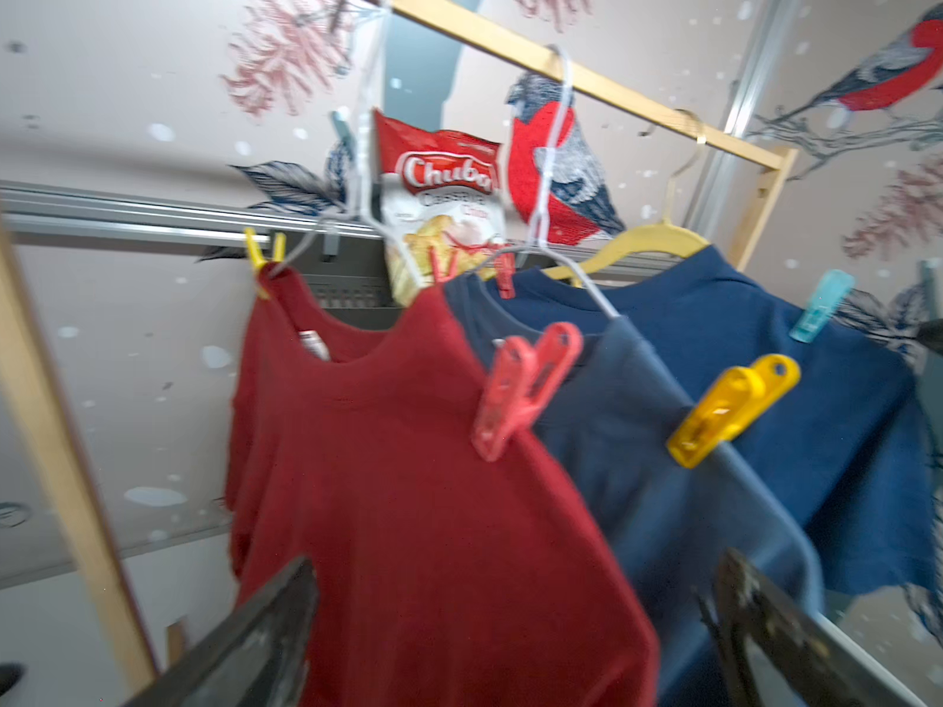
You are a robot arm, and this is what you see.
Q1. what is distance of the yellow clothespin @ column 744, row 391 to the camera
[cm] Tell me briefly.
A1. Looks like 13.6 centimetres.

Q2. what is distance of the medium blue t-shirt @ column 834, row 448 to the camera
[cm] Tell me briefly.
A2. Looks like 32.0 centimetres.

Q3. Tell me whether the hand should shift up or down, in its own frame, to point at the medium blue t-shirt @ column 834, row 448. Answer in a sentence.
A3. For pointing at the medium blue t-shirt @ column 834, row 448, the required vertical shift in gripper coordinates is down.

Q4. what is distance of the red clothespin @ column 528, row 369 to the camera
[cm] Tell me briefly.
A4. Looks like 12.0 centimetres.

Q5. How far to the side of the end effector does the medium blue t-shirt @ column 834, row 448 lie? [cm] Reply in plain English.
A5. For the medium blue t-shirt @ column 834, row 448: 26.4 centimetres to the right.

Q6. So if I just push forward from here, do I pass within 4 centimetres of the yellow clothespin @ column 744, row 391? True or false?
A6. False.

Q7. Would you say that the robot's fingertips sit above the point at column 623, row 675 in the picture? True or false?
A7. True.

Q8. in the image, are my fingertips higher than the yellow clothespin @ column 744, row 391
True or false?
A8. False.

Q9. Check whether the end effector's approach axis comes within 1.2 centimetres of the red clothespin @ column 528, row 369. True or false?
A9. False.

